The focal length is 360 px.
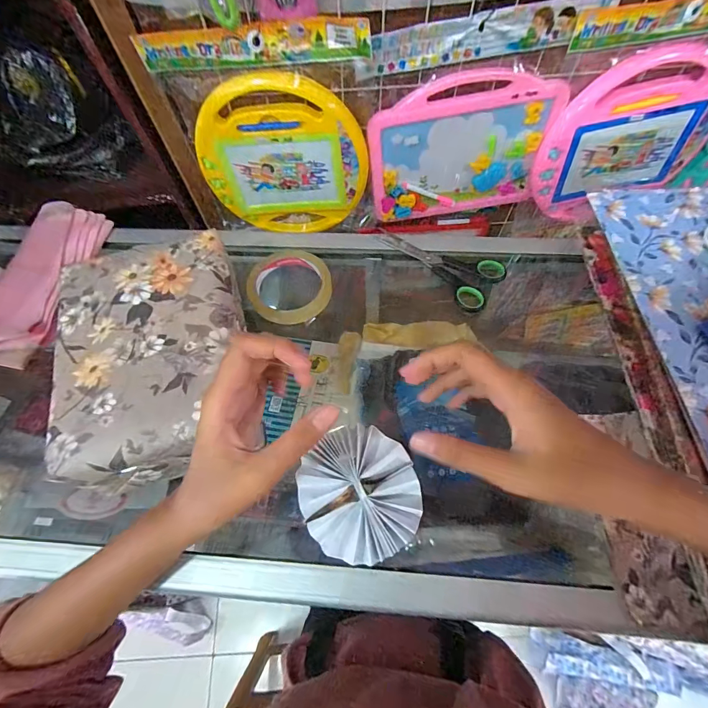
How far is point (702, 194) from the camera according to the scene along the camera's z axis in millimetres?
406

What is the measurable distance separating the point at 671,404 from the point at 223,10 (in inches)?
23.95

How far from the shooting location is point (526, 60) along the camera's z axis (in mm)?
509

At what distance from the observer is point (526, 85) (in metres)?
0.531

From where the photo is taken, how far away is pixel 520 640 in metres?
1.047

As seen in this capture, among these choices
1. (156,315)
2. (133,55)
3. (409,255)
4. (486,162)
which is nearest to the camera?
(156,315)

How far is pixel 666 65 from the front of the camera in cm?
52.3

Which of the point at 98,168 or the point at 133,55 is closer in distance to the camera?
the point at 133,55

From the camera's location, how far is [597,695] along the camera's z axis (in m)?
0.967

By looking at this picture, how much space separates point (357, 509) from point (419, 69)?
0.577m

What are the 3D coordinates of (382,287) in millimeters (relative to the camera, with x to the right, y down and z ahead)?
(52, -121, 660)

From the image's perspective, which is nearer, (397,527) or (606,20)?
(397,527)

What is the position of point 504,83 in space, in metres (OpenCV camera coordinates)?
(0.220, -0.396, 0.533)

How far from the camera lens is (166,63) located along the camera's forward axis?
498 millimetres

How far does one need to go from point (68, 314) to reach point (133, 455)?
0.489ft

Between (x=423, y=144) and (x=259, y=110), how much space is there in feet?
0.866

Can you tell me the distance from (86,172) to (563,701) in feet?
5.663

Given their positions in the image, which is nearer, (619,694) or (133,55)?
(133,55)

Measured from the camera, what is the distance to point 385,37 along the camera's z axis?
47.8 centimetres

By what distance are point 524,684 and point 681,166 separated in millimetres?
826

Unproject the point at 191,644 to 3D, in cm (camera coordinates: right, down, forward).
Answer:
(-45.9, 82.4, 103.2)

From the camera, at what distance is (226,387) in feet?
0.664

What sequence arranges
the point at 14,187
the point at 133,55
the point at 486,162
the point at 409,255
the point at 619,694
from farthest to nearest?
1. the point at 619,694
2. the point at 14,187
3. the point at 486,162
4. the point at 133,55
5. the point at 409,255
